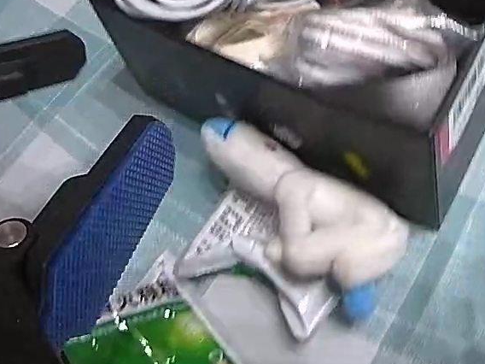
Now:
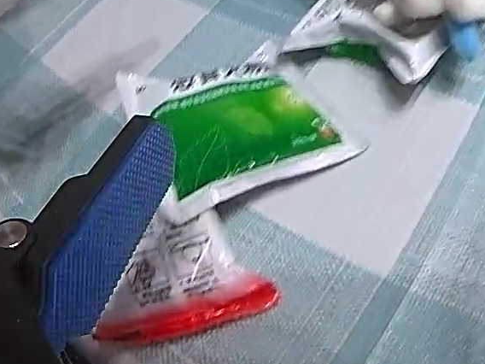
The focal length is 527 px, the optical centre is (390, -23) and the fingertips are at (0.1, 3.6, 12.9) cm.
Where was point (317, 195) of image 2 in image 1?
out of view
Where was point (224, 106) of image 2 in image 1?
[121, 343]
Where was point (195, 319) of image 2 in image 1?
out of view
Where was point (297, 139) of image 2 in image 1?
out of view
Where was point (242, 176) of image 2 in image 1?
out of view
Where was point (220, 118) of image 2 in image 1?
[121, 352]
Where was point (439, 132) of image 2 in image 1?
out of view
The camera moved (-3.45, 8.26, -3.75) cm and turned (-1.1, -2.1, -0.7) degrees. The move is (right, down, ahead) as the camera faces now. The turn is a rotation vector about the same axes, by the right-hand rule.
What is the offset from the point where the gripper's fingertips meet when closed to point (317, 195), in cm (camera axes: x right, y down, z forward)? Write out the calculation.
Match in image 1: out of view, so can't triangulate
Depth by eye ≈ 17.7 cm
Right of the camera ≈ -2.6 cm
Down from the camera ≈ 7.8 cm
From the fingertips = (right, down, depth) - fingertips = (-2.6, 7.8, 17.7) - (0.1, 3.6, 12.9) = (-2.7, 4.2, 4.8) cm
Between the fingers? no
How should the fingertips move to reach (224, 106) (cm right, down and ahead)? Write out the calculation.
Match in image 1: (121, 343)
Lens distortion: too large to triangulate
Depth by eye ≈ 18.2 cm
Right of the camera ≈ -6.1 cm
Down from the camera ≈ 4.7 cm
From the fingertips = (right, down, depth) - fingertips = (-6.1, 4.7, 18.2) - (0.1, 3.6, 12.9) = (-6.2, 1.1, 5.3) cm
Between the fingers? no
